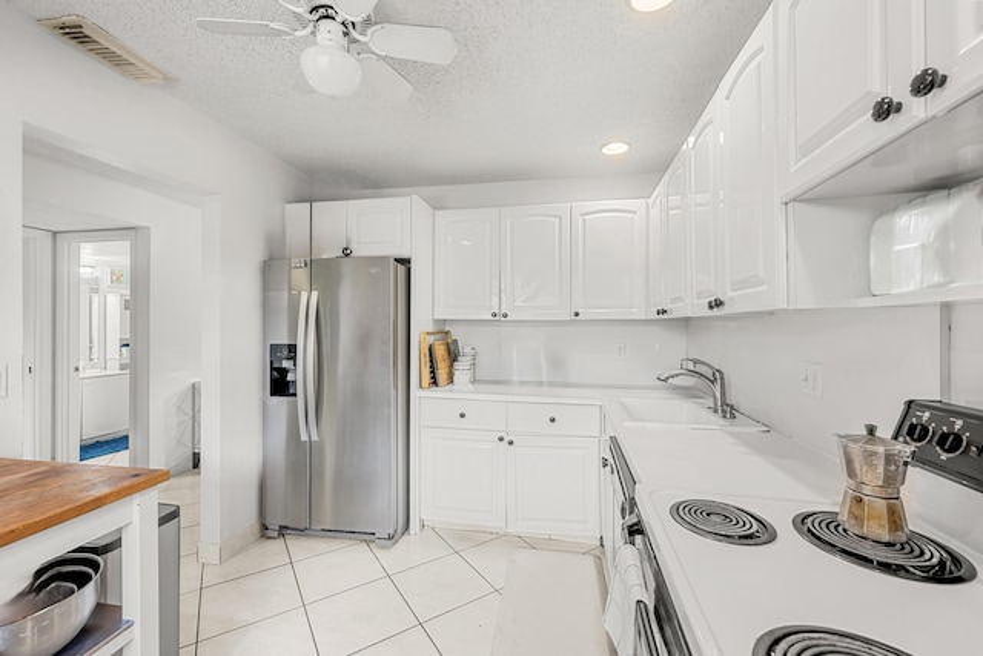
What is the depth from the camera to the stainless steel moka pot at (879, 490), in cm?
83.8
